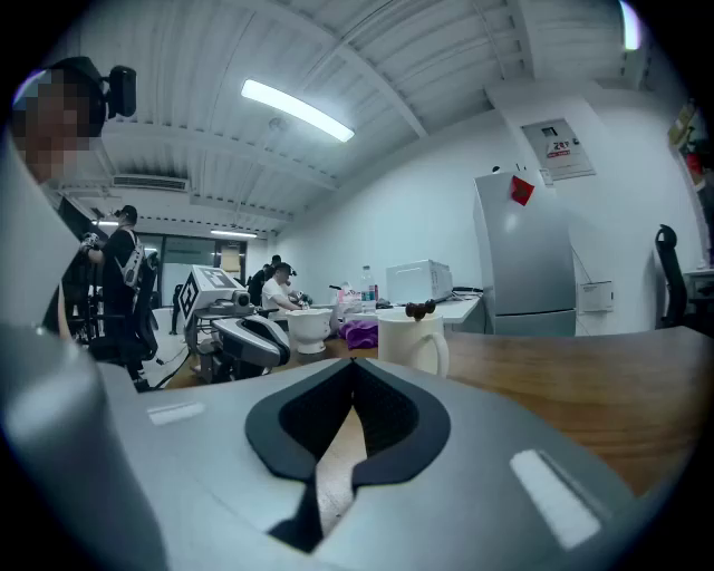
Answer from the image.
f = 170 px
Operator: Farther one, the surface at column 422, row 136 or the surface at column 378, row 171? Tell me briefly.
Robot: Looks like the surface at column 378, row 171.
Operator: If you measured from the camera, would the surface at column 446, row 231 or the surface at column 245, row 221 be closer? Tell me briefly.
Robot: The surface at column 446, row 231 is in front.
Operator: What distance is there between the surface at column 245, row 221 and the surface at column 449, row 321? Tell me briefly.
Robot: roughly 13.8 ft
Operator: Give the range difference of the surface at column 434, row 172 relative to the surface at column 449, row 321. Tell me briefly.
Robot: Depth difference is 3.1 ft.
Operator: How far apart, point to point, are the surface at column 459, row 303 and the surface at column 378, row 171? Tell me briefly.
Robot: They're about 6.2 ft apart.
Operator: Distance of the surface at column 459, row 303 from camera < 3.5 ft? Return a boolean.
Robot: true
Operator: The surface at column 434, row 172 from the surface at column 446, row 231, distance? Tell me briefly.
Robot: They're about 2.1 ft apart.
